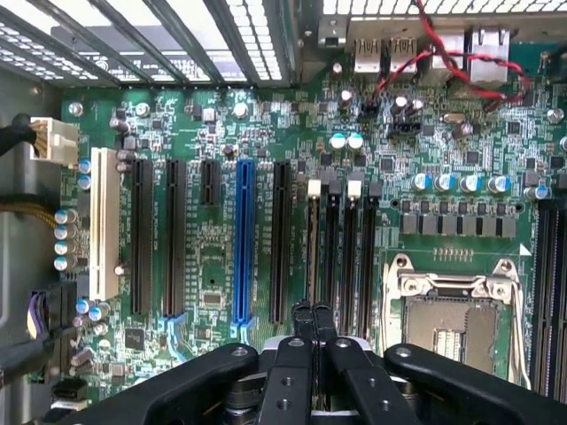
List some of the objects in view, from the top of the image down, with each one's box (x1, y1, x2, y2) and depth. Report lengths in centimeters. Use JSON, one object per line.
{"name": "green motherboard", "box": [62, 45, 567, 402], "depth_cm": 19.1}
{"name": "white power connector", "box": [30, 117, 79, 166], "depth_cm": 19.0}

